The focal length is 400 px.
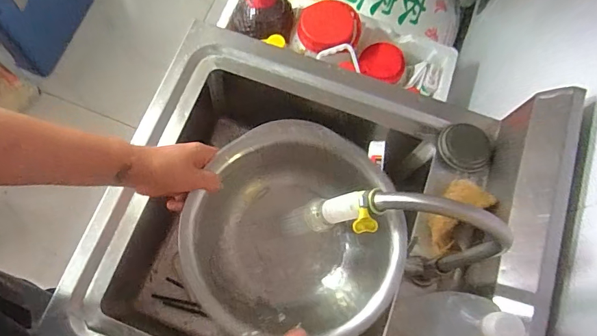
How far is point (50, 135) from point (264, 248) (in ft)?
1.059

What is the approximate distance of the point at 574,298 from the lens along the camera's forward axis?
19.62 inches

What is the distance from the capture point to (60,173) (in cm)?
41.1

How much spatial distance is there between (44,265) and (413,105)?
1.517 metres

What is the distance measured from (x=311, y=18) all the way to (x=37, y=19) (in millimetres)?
967

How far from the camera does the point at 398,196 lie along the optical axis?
41.3 cm

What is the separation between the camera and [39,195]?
1.420 metres

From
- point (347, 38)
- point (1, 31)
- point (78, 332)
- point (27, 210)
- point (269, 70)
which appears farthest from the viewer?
point (27, 210)

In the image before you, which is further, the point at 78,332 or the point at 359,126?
the point at 359,126

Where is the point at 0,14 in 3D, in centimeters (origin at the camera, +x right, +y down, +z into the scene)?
(-96.8, -49.8, 122.9)

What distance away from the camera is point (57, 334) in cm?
52.8

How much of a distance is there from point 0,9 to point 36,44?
168mm

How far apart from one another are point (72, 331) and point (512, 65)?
1169 mm

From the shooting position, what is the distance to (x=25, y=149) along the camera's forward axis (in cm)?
37.8

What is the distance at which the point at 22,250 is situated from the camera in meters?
1.449

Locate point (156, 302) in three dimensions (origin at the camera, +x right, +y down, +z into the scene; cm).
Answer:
(-27.7, 26.3, 74.3)

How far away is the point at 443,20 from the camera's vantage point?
1.373 m

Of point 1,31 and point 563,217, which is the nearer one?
point 563,217

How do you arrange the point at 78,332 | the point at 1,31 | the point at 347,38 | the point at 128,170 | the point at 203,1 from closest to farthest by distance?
the point at 128,170 → the point at 78,332 → the point at 347,38 → the point at 1,31 → the point at 203,1

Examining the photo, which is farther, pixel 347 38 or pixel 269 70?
pixel 347 38

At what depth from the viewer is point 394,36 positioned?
1.139 meters

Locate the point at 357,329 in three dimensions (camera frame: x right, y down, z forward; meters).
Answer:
(0.066, 0.189, 0.473)

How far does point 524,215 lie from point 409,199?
24.6cm
